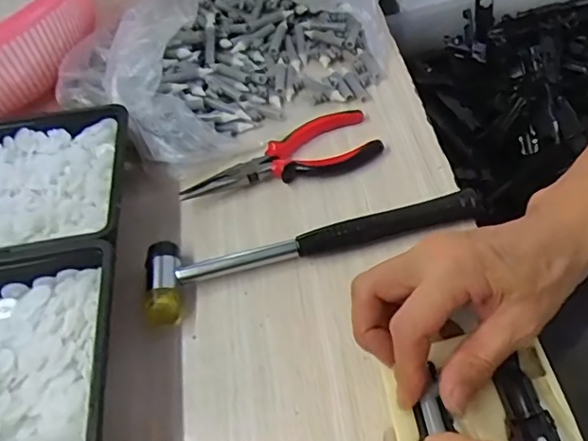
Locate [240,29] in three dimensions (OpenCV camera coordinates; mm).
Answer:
(-52, -191, 543)

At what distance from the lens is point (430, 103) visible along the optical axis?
1.954 feet

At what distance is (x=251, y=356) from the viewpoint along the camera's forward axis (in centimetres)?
35.9

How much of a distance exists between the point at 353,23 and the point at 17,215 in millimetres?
339

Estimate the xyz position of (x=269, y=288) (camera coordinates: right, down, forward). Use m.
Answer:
(-0.016, 0.046, 0.386)

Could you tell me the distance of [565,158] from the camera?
0.577 meters

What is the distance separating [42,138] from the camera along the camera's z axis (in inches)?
17.76

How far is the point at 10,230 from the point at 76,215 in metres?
0.044

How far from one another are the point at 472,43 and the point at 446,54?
3.4 centimetres

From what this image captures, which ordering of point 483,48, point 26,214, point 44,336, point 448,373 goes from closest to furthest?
point 448,373, point 44,336, point 26,214, point 483,48

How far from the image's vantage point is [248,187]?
17.34 inches

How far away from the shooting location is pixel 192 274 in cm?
39.3

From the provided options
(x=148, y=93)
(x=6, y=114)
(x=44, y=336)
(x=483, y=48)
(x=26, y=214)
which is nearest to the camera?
(x=44, y=336)

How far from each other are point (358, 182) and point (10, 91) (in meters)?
0.352

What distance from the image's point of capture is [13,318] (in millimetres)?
364

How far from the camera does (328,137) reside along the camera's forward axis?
0.462m

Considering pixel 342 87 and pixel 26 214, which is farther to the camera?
pixel 342 87

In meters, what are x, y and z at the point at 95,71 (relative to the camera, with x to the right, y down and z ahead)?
(-0.180, -0.136, 0.509)

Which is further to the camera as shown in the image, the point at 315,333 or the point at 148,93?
the point at 148,93

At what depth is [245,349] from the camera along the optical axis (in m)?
0.363

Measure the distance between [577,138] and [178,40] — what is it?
1.405ft

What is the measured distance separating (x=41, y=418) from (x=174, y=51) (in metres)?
0.333

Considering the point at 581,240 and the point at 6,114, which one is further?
the point at 6,114
